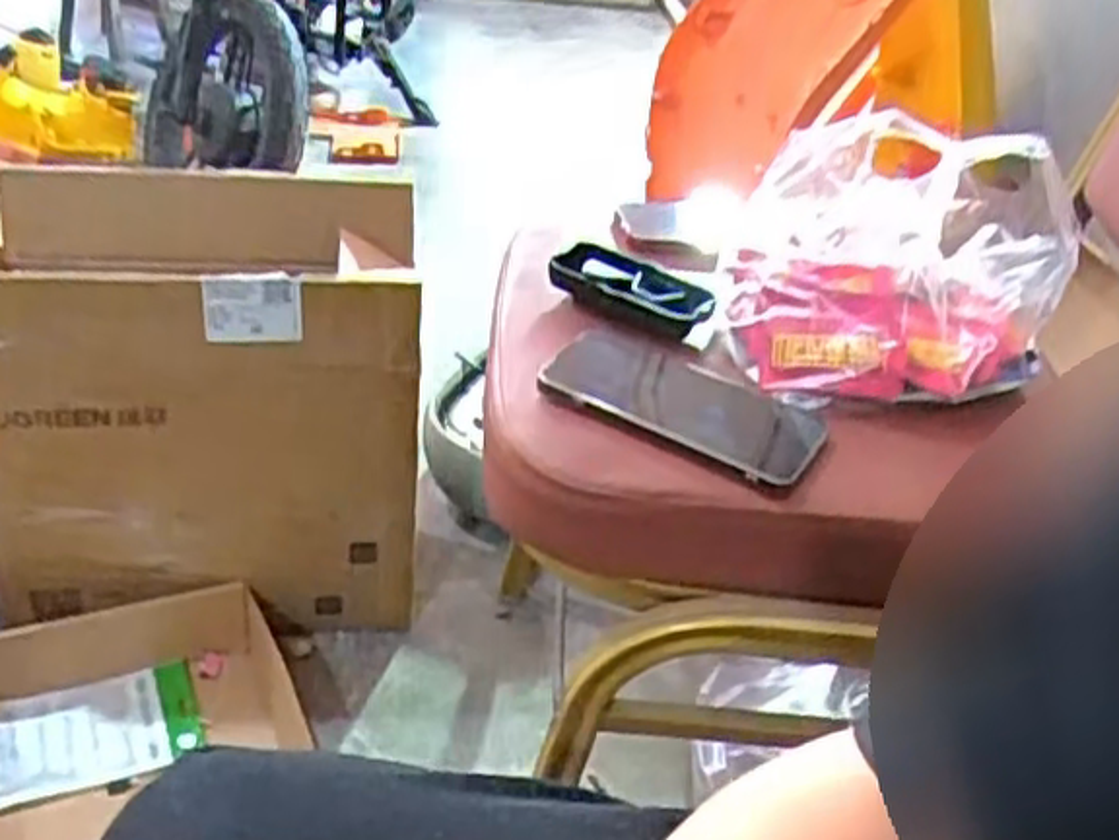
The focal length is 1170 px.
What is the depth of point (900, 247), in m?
0.686
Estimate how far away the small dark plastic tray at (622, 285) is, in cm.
79.2
